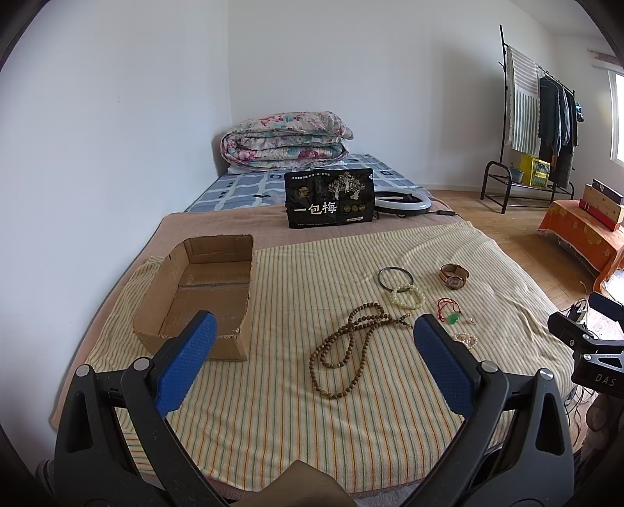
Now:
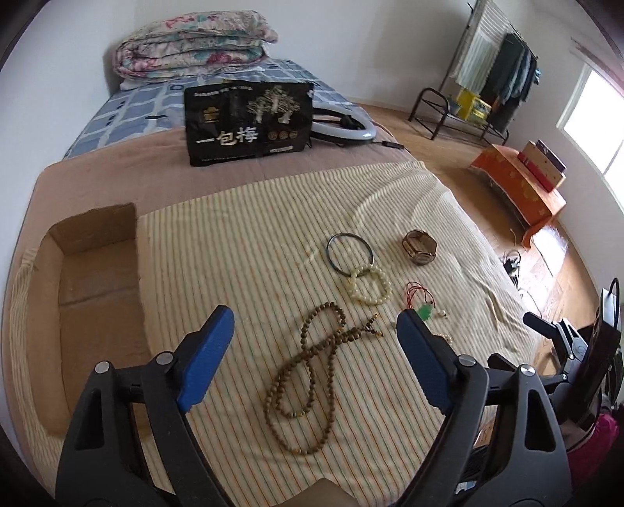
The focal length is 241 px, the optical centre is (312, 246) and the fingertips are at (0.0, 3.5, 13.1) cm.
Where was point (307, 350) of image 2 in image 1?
[352, 325]
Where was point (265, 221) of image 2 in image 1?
[337, 259]
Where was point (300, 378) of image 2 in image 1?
[342, 342]
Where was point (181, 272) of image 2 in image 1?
[276, 280]
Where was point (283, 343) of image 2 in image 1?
[336, 322]
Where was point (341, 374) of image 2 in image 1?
[374, 346]
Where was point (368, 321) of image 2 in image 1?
[401, 317]
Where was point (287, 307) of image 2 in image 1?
[344, 303]
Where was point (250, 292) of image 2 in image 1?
[320, 293]
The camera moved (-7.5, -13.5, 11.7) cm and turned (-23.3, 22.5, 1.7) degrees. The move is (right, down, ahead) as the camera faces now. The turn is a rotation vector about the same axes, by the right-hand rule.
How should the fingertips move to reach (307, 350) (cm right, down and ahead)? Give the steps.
In image 1: (352, 325)
Lens distortion: small
Without the rotation = (352, 325) rotated by (23.3, -22.5, -1.7) degrees = (256, 224)
Disparity in y = 224 - 350 = -126 px
Pixels from centre = 224 - 246 = -22 px
Depth = (focal length * move down - pixels from centre * move ahead) / disparity = (241 * (-13.5) - (-22) * 11.7) / (-126) = (-3253.5 - (-257.4)) / (-126) = -2996.1 / (-126) = 23.8 cm
Right of the camera ~ -0.5 cm
Down from the camera ~ 11.0 cm
From the fingertips = (right, down, depth) - fingertips = (-0.5, 11.0, 23.8) - (0.0, 3.5, 13.1) = (-0.5, 7.5, 10.7) cm
Would the fingertips close on that exact spot? no
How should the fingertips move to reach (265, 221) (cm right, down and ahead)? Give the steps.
In image 1: (337, 259)
Lens distortion: small
Without the rotation = (337, 259) rotated by (23.3, -22.5, -1.7) degrees = (236, 155)
Disparity in y = 155 - 221 = -66 px
Pixels from centre = 155 - 246 = -91 px
Depth = (focal length * move down - pixels from centre * move ahead) / disparity = (241 * (-13.5) - (-91) * 11.7) / (-66) = (-3253.5 - (-1064.7)) / (-66) = -2188.8 / (-66) = 33.2 cm
Right of the camera = (x - centre x) * depth / focal length = (265 - 312) * 33.2 / 241 = -6.5 cm
Down from the camera = (y - centre y) * depth / focal length = (221 - 246) * 33.2 / 241 = -3.4 cm
From the fingertips = (right, down, depth) - fingertips = (-6.5, -3.4, 33.2) - (0.0, 3.5, 13.1) = (-6.5, -6.9, 20.1) cm
Would the fingertips close on that exact spot? no
